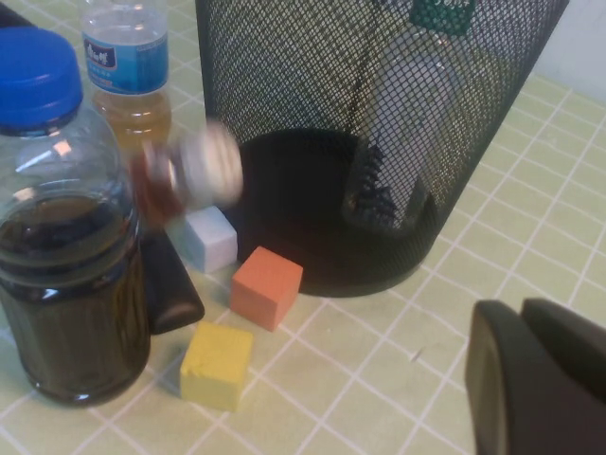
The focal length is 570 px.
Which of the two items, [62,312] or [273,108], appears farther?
[273,108]

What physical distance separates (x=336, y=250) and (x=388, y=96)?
11.2cm

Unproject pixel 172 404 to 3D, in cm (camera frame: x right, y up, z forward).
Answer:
(-7.6, -9.7, 34.2)

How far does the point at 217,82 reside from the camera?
0.34 metres

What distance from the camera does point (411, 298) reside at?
1.385 feet

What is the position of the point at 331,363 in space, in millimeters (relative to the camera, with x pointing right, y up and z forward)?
(20, -81, 375)

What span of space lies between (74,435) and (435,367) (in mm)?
225

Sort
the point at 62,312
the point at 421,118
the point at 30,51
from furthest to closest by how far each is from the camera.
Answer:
the point at 421,118 > the point at 62,312 > the point at 30,51

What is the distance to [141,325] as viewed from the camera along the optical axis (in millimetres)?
336

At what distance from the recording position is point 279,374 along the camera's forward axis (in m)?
0.36

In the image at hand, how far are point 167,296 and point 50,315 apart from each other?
0.11 m

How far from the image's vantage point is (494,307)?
0.11 m

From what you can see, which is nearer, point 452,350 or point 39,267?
point 39,267

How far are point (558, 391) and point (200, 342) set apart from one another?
271 mm

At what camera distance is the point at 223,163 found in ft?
1.01

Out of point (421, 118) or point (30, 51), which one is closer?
point (30, 51)

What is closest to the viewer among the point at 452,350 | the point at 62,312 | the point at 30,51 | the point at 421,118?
the point at 30,51

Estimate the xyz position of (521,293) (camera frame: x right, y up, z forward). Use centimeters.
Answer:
(16.8, -4.1, 44.1)

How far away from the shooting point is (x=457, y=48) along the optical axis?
29.7cm

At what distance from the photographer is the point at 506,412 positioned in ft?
0.25

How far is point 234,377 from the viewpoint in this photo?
321 mm

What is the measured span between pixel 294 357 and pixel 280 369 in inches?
0.51

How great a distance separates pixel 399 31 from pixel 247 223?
16.0cm
